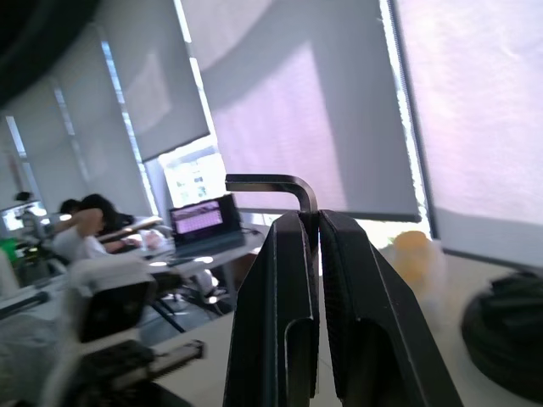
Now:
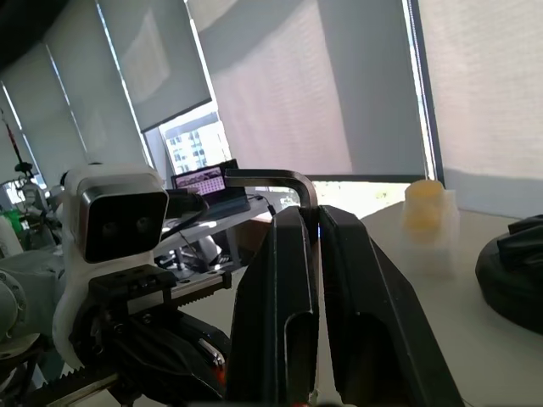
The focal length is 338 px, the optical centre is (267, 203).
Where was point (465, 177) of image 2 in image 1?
[455, 218]
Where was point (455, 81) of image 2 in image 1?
[441, 127]
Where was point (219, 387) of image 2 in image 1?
out of view
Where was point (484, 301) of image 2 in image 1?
[469, 358]
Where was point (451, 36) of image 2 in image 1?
[436, 84]
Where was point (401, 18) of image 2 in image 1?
[389, 65]
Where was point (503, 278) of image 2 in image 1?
[485, 337]
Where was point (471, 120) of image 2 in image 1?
[458, 164]
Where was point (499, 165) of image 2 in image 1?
[487, 208]
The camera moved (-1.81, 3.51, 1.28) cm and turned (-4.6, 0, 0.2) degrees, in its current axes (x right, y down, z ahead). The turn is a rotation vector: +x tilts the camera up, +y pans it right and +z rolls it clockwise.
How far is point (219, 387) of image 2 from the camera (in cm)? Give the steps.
In image 1: out of view, so can't triangulate
Depth by eye ≈ 11.5 cm
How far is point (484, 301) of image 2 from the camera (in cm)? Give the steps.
In image 1: (469, 358)
Lens distortion: small
With the camera's turn undone = (469, 358) rotated by (4.6, 0, -0.2) degrees = (463, 326)
Disparity in y = 326 - 301 = 25 px
Pixels from centre = 326 - 203 = 123 px
Depth = (focal length * move down - pixels from centre * move ahead) / disparity = (338 * 3.51 - 123 * 1.28) / 25 = (1186.38 - 157.44) / 25 = 1028.94 / 25 = 41.2 cm
